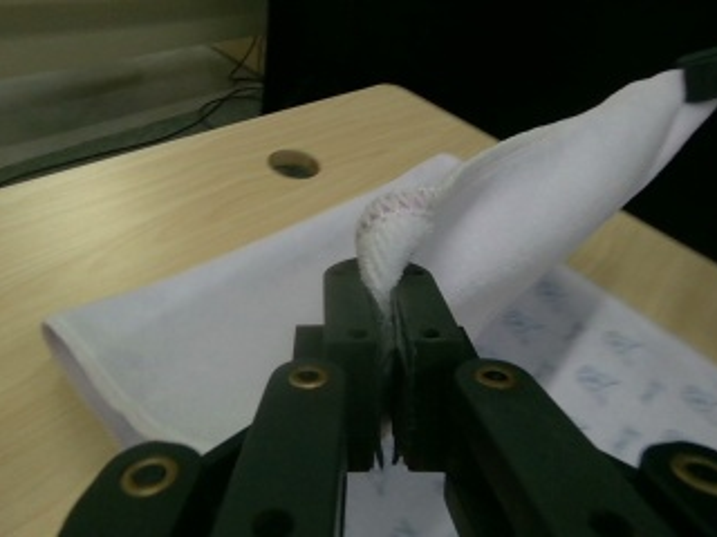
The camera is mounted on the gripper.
the spot at [173, 77] depth value	188.3 centimetres.
depth reading for the spot at [81, 50]	130.3 centimetres.
the spot at [187, 256]-to-spot at [160, 119] depth gap	132.6 centimetres.
more distant of the spot at [283, 265] / the spot at [341, 117]	The spot at [341, 117].
the spot at [285, 144] camera distance	47.8 centimetres.
